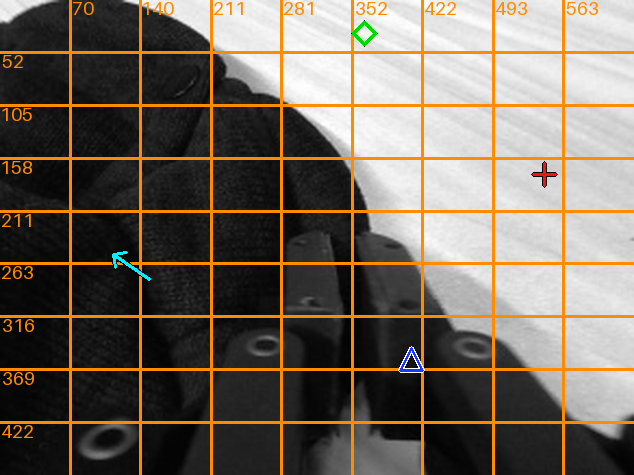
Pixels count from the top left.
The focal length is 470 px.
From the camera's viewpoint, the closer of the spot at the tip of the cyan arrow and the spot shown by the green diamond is the spot at the tip of the cyan arrow.
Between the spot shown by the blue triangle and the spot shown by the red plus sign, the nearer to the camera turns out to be the spot shown by the blue triangle.
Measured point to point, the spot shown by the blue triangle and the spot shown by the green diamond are 0.12 m apart.
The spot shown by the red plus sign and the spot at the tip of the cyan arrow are 0.11 m apart.
